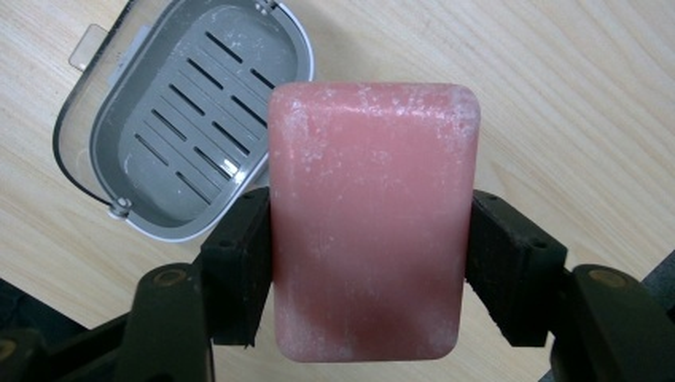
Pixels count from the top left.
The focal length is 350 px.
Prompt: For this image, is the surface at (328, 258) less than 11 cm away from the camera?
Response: yep

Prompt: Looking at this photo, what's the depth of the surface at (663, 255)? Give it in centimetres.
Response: around 24.0 cm

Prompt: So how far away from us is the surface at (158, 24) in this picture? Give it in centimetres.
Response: around 16.2 cm

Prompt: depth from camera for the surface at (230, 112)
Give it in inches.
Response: around 6.8 in

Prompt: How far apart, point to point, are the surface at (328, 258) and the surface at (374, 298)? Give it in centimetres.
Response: around 1.5 cm

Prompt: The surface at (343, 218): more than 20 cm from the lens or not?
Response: nope

